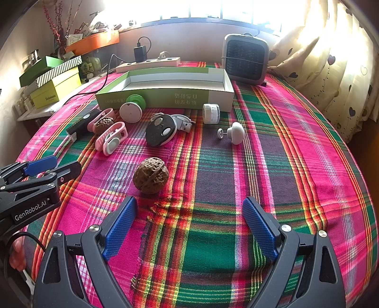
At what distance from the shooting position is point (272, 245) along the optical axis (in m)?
0.058

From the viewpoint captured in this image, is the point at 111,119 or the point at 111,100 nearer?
the point at 111,119

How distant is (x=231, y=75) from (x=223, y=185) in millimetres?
309

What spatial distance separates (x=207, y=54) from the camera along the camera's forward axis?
1.728ft

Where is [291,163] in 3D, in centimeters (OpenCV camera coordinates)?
(12.5, 0.5, 14.6)

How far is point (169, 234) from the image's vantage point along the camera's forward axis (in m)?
0.100

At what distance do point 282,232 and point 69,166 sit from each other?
193mm

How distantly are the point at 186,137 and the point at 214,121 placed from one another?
0.042 meters

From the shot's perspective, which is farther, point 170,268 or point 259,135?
point 259,135

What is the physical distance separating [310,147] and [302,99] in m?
0.267

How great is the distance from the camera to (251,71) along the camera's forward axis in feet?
0.929

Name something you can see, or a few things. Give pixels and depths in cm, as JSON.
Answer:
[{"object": "small grey fan heater", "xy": [246, 59], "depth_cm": 26.9}, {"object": "black oval fob", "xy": [160, 129], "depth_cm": 15.8}, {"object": "white knob", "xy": [237, 132], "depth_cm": 15.1}, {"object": "open green-and-white box", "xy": [166, 94], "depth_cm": 20.2}, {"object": "power strip", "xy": [148, 63], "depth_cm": 43.8}, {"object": "white round cap", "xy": [211, 113], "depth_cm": 17.3}]

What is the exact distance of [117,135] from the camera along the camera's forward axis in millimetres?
162

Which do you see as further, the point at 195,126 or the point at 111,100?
the point at 111,100

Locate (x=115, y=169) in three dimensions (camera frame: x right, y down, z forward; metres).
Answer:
(-0.078, 0.011, 0.143)

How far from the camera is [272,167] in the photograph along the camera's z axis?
5.60 inches

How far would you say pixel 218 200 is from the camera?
12.0 cm

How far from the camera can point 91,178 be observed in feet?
0.440
